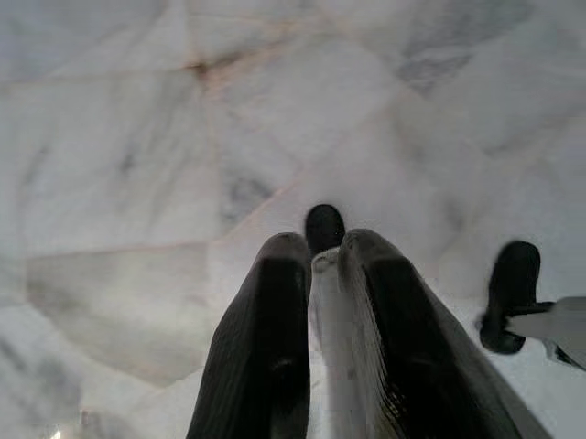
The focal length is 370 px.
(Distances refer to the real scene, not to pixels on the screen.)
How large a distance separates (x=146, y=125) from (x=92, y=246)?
0.246 metres

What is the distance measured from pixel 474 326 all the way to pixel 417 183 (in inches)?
10.67

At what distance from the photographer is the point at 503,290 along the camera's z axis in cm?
62.7

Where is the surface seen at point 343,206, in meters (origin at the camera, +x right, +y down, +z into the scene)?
(0.085, -0.021, 0.663)

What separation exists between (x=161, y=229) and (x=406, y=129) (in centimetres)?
47.6

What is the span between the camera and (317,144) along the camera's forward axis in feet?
2.182

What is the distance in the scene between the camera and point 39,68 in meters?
0.791

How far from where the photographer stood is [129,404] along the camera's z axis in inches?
27.19

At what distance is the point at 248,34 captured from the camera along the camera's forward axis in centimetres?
67.2

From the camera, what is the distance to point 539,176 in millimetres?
650

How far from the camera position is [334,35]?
0.666 meters

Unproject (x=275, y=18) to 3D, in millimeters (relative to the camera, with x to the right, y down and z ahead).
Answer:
(-38, -361, 670)

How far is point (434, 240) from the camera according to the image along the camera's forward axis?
657 mm

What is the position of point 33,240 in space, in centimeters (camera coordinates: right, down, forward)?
(-49.4, 4.1, 69.5)

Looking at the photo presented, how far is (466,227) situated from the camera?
0.654m

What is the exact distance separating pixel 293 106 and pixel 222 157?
6.22 inches

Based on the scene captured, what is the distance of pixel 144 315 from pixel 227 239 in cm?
21.2

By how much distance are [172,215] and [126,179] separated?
10.9 cm
